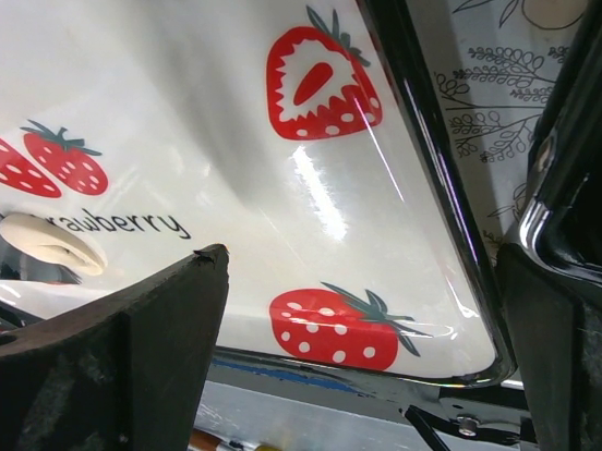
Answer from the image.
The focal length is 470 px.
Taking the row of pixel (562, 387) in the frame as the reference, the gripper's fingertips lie above it.
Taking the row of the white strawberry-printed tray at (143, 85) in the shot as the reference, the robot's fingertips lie below it.
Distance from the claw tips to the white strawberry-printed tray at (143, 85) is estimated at 8.1cm.
